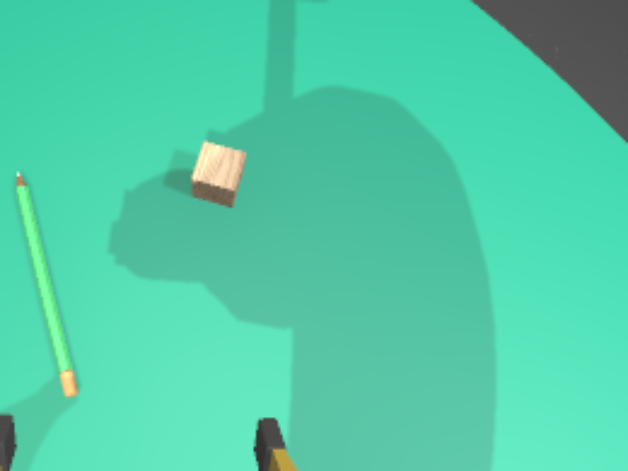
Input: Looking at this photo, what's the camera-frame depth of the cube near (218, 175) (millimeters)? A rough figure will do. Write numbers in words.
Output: Three hundred two millimetres
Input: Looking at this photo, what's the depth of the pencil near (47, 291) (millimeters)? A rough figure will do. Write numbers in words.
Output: Two hundred eighty-one millimetres
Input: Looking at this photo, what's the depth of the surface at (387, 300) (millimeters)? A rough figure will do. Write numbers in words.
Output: Three hundred nineteen millimetres
